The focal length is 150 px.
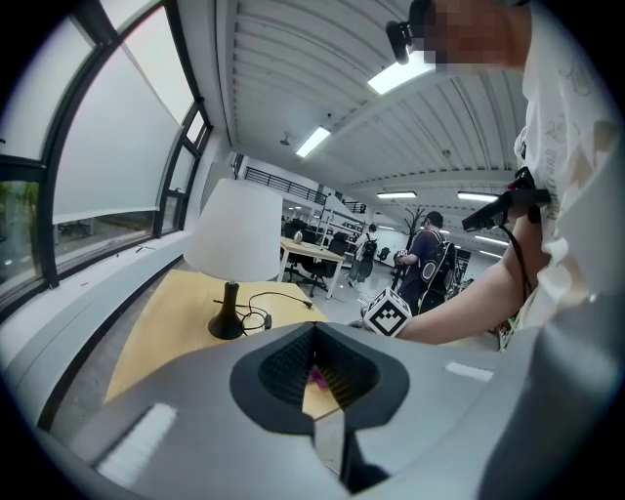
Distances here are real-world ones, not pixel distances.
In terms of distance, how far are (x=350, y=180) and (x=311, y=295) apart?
3.678 meters

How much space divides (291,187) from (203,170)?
3.288 metres

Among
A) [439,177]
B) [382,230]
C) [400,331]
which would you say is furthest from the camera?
[382,230]

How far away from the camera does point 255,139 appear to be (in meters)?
3.047

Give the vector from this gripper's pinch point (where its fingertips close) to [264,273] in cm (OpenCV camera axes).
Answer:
(-9.8, -0.6, 16.3)

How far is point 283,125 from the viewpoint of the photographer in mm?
2351

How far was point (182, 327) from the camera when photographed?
0.898 ft

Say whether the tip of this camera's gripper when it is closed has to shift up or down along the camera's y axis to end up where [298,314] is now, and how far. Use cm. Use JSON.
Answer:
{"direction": "down", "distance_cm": 19.2}

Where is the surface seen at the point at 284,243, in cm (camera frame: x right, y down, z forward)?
(-37.4, -8.1, 204.2)

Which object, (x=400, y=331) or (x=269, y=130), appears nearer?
(x=400, y=331)

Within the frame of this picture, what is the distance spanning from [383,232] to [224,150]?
17.779 ft

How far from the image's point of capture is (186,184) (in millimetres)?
2095

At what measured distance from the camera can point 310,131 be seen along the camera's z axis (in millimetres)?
2401

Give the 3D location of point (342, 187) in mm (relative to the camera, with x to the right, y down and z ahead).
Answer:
(1025, -2048, 4650)

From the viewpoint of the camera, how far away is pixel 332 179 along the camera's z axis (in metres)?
4.511

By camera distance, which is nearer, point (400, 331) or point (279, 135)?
point (400, 331)

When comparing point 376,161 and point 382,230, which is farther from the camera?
point 382,230

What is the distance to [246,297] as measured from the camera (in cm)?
52.5

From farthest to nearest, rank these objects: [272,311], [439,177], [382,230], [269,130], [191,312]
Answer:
[382,230] → [269,130] → [439,177] → [272,311] → [191,312]

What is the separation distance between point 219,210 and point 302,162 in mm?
4482

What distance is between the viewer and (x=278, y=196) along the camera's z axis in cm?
29.0

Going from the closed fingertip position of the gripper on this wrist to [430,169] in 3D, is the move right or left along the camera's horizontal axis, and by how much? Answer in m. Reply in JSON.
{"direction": "right", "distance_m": 2.313}

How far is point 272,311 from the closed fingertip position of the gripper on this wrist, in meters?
0.447

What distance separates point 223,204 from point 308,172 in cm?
462.6

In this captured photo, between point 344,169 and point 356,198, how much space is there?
3.783ft

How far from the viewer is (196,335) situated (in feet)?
0.905

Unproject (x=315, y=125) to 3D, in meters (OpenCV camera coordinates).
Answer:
(0.080, -2.214, 2.180)
